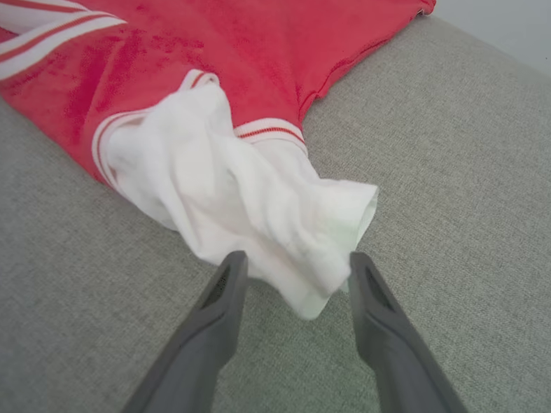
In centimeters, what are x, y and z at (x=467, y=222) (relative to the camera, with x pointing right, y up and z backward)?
(10.3, -0.9, -18.3)

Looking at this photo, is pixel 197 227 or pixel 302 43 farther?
pixel 302 43

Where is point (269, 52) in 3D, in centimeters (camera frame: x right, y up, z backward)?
(-0.3, 9.6, -21.6)

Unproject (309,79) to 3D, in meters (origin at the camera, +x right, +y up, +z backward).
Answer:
(0.021, 0.080, -0.218)

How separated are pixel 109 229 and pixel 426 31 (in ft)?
0.98

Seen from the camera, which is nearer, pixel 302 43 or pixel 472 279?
pixel 472 279

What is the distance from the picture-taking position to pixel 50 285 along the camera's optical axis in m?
0.15

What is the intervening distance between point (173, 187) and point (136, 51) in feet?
0.35

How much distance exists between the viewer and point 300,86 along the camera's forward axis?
0.21m

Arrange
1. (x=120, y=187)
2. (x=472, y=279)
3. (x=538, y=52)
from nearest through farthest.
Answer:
1. (x=120, y=187)
2. (x=472, y=279)
3. (x=538, y=52)

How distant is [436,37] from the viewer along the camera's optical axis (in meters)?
0.30

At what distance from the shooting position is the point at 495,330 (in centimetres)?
15.5

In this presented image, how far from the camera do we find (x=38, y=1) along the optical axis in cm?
19.1

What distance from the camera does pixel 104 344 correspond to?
14.1cm

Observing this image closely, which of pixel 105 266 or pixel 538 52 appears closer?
pixel 105 266

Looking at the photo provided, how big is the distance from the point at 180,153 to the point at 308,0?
0.20 meters

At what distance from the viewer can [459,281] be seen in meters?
0.17

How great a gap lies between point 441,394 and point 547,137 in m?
0.25

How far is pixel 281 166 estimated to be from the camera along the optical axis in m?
0.14

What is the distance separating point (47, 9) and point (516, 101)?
0.32 meters

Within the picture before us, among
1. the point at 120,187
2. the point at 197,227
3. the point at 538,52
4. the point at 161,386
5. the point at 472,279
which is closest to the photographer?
the point at 161,386

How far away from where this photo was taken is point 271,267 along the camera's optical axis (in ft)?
0.38

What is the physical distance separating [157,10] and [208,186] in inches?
6.09
